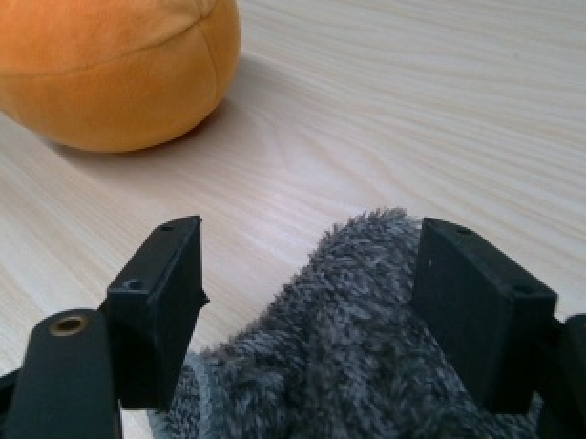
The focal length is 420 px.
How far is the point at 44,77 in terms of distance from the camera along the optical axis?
0.555 ft

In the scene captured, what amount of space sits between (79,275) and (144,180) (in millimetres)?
61

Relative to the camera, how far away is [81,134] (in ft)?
0.63

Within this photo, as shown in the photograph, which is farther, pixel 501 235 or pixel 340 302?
pixel 501 235

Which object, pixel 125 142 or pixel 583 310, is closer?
pixel 583 310

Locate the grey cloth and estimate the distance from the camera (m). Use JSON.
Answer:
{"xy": [342, 367], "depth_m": 0.106}

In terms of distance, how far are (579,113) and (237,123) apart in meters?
0.18

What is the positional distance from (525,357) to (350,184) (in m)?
0.14

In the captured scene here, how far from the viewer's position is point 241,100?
256 millimetres

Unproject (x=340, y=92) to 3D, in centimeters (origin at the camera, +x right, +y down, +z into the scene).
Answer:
(2.8, -7.7, 25.2)

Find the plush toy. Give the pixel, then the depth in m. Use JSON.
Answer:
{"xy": [104, 63], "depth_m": 0.167}

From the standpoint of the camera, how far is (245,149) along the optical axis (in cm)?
22.6

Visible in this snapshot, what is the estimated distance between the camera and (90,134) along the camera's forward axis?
0.19m

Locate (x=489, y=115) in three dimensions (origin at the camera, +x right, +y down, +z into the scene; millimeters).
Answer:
(106, -56, 230)

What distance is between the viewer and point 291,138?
22.9 centimetres

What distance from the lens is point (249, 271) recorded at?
178 millimetres

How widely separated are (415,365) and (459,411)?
1.4 cm

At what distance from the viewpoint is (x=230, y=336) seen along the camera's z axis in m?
0.16

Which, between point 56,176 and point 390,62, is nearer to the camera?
point 56,176
